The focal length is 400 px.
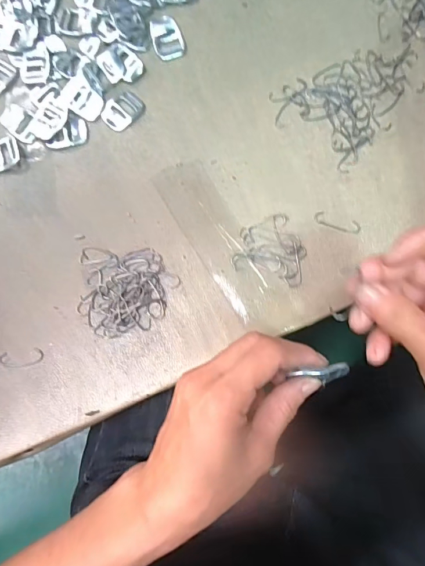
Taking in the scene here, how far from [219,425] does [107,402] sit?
0.159m

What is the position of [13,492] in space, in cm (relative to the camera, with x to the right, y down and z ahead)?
(-53.8, 56.6, 107.4)

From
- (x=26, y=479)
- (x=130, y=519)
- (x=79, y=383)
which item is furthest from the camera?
(x=26, y=479)

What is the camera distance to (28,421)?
328 mm

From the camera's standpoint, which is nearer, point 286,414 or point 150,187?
point 286,414

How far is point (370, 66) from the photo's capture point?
0.380 metres

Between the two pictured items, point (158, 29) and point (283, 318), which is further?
point (158, 29)

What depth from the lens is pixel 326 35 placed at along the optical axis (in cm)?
38.9

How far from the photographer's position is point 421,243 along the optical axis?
0.673 ft

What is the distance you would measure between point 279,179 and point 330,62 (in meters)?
0.129

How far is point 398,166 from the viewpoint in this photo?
0.362 meters

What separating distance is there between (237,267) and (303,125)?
0.150 m

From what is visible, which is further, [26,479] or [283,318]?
[26,479]

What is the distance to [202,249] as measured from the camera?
0.352 meters

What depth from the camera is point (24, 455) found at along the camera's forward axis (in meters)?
0.331

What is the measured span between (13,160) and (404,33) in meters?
0.393

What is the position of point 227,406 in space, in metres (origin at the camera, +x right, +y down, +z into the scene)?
(0.007, 0.062, 0.199)

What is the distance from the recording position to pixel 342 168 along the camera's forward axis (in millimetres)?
364

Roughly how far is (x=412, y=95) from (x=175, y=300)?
0.968ft

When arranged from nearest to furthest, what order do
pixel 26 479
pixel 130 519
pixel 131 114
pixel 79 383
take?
pixel 130 519
pixel 79 383
pixel 131 114
pixel 26 479

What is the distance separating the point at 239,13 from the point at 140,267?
0.274m

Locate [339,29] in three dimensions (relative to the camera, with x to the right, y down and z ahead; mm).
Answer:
(125, -250, 390)

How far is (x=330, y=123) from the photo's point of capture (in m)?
0.371
